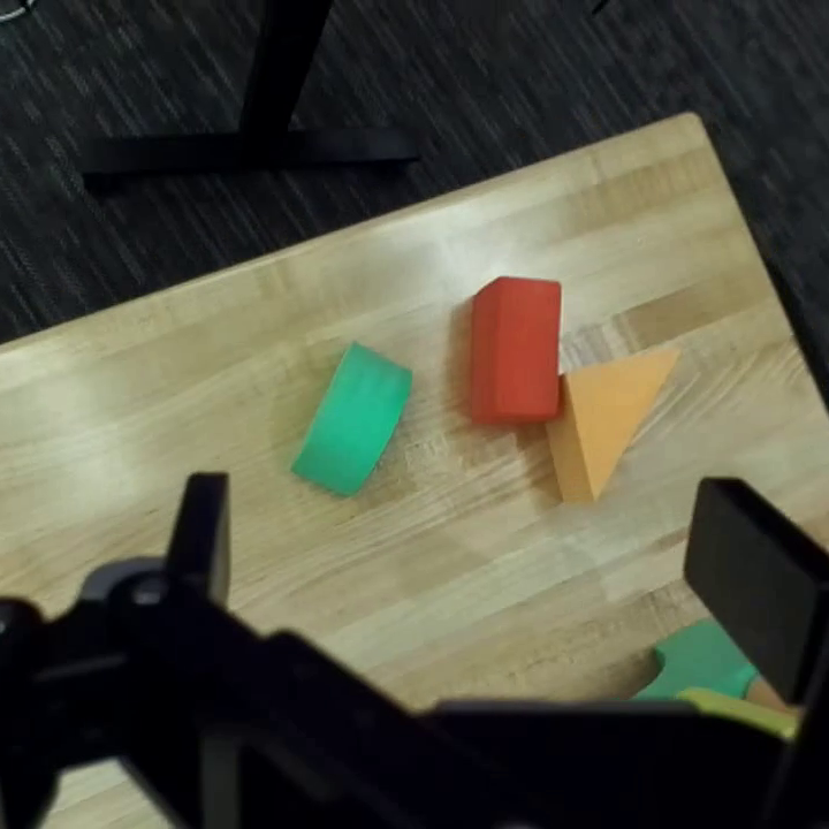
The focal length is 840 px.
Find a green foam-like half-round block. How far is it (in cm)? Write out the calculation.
Position in the image: (355, 420)
Endpoints: (322, 489), (386, 357)
Apparent span = √((386 - 322)² + (489 - 357)²) = 147 px
Actual span ≈ 7.8 cm
Distance from the camera = focal length × actual span / apparent span = 840 × 7.8 / 147 = 44.6 cm
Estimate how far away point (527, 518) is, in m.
0.487
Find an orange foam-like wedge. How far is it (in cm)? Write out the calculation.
Position in the image: (611, 408)
Endpoints: (563, 392), (637, 434)
Apparent span = √((637 - 563)² + (434 - 392)²) = 85 px
Actual span ≈ 4.9 cm
Distance from the camera = focal length × actual span / apparent span = 840 × 4.9 / 85 = 48.4 cm
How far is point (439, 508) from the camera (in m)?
0.478
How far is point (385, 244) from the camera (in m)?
0.490
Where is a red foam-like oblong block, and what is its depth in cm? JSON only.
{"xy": [516, 352], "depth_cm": 45.4}
